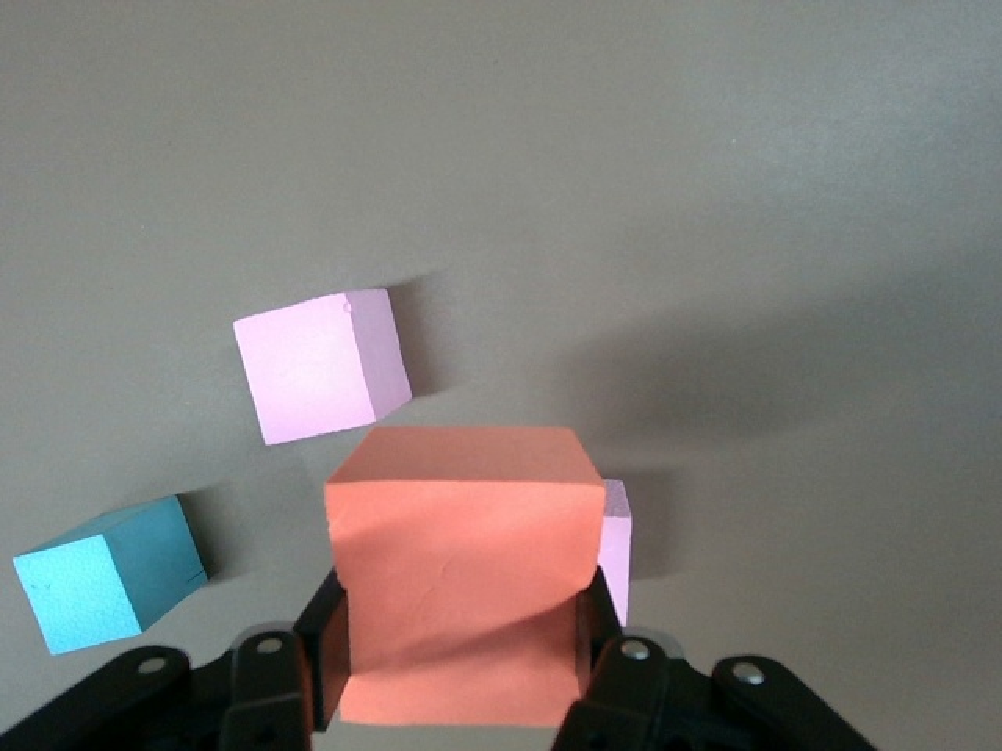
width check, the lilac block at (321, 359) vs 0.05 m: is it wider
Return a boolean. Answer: True
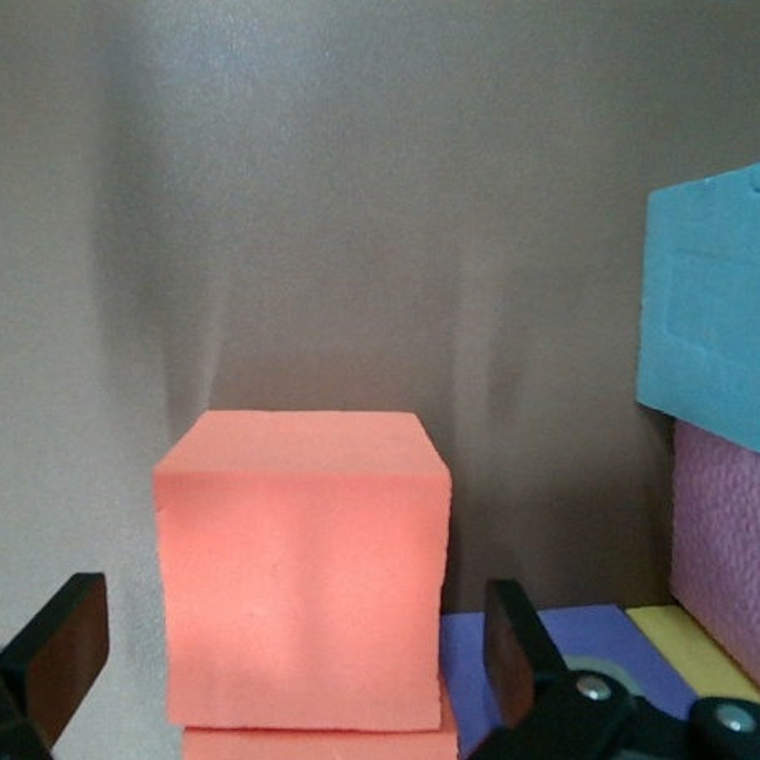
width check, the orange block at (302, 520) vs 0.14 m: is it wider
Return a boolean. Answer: False
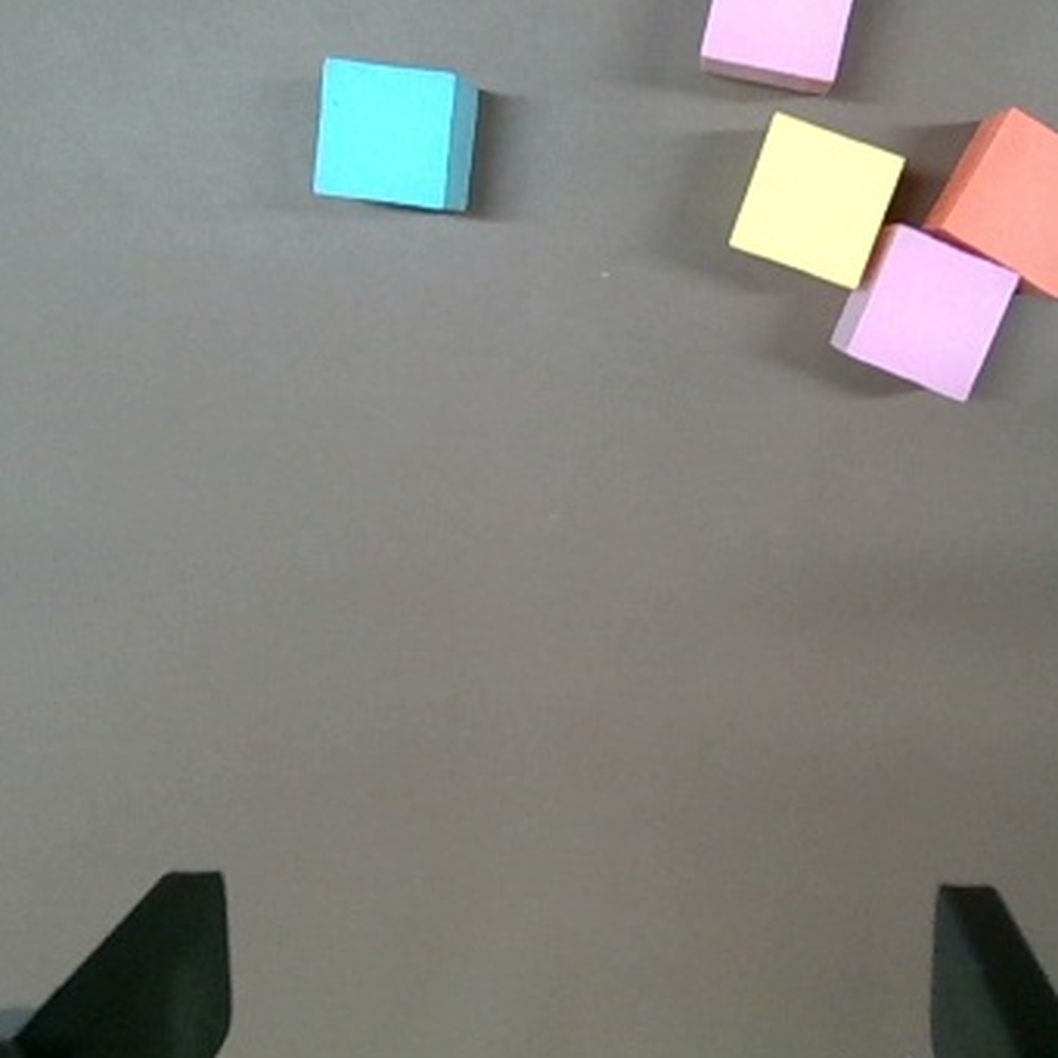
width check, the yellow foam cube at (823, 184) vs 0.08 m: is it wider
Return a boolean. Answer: False
